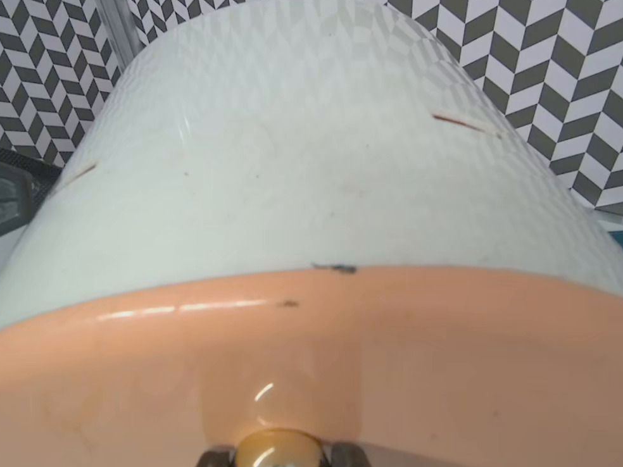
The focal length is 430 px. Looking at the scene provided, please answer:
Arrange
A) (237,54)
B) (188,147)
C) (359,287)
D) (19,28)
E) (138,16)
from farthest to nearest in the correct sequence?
(138,16) → (19,28) → (237,54) → (188,147) → (359,287)

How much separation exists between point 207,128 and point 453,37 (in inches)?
14.91

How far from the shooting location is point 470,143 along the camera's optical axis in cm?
11.5

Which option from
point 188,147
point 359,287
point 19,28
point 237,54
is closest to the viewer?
point 359,287

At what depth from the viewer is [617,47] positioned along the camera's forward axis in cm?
37.1

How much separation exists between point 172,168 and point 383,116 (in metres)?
0.057

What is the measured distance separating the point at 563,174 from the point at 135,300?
472 mm

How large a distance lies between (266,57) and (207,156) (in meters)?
0.052

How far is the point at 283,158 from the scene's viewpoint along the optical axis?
9.4 cm

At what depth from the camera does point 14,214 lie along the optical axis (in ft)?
0.397

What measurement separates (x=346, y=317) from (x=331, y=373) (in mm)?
13

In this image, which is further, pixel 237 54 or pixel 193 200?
pixel 237 54

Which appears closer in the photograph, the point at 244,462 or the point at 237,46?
the point at 244,462

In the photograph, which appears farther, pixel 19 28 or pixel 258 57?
pixel 19 28

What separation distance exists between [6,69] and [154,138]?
55.7cm

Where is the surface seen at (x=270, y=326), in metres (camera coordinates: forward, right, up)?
(0.070, -0.007, -0.014)

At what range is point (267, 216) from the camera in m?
0.079

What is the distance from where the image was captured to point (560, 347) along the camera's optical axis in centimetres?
8.1

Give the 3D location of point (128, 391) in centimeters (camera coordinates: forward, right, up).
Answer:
(7.5, -3.4, -2.7)

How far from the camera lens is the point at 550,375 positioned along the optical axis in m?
0.084

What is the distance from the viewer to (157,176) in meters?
0.090

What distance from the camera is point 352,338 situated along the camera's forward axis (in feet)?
0.241

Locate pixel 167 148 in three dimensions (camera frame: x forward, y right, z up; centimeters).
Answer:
(9.7, -3.5, 1.9)
